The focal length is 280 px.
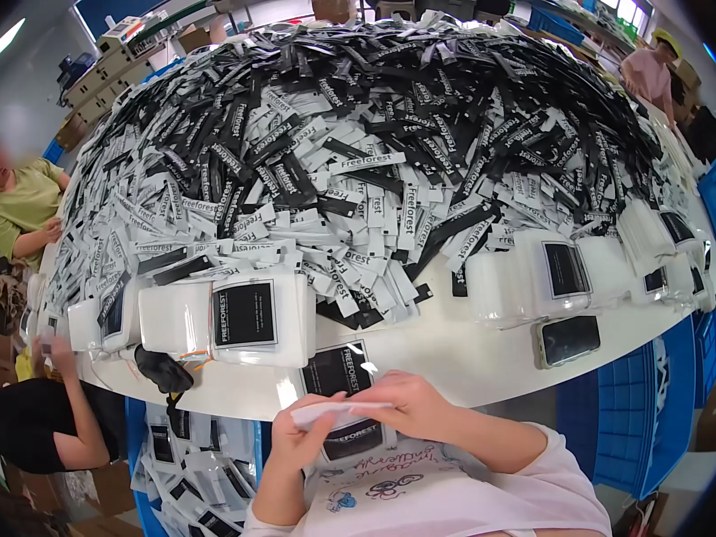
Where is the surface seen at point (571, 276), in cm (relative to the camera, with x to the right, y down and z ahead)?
(32.8, 1.1, 32.9)

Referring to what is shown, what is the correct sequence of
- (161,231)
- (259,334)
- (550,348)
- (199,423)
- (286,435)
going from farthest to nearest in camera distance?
(199,423) → (161,231) → (550,348) → (259,334) → (286,435)

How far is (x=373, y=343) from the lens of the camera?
39.4 centimetres

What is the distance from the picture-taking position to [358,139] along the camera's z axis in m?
0.438

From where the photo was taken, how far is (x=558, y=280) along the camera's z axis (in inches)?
12.52

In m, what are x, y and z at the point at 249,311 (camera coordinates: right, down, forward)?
(-0.138, 0.055, 0.329)

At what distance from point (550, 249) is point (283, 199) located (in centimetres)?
40.8

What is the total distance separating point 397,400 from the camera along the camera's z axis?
0.240 meters

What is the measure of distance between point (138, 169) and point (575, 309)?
32.79 inches

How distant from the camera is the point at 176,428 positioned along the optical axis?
1.497ft

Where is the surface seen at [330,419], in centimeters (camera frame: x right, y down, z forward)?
(-2.6, 14.8, 23.9)

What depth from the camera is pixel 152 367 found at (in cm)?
34.2

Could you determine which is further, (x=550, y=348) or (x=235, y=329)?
(x=550, y=348)

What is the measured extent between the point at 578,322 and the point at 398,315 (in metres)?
0.337

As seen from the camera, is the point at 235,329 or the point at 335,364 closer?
the point at 235,329

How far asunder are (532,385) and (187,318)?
0.531 m

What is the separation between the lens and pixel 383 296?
0.399 metres

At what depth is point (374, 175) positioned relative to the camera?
1.373 feet

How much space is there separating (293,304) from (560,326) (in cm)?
43.1

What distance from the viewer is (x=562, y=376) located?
13.36 inches

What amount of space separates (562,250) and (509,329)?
0.506 ft

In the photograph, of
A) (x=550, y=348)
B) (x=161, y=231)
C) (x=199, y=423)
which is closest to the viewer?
(x=550, y=348)

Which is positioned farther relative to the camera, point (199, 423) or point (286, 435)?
point (199, 423)
